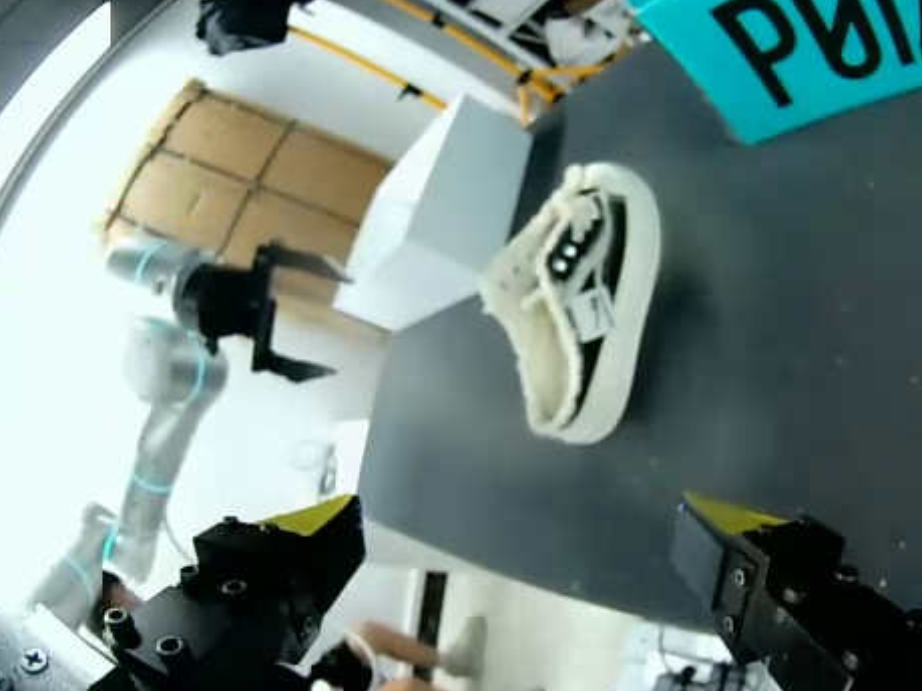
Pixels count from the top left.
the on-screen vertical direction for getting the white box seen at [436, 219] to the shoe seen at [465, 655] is down
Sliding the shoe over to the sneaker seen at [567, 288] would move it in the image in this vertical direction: up.
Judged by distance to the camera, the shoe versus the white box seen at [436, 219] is farther.
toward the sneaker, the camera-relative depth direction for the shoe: closer
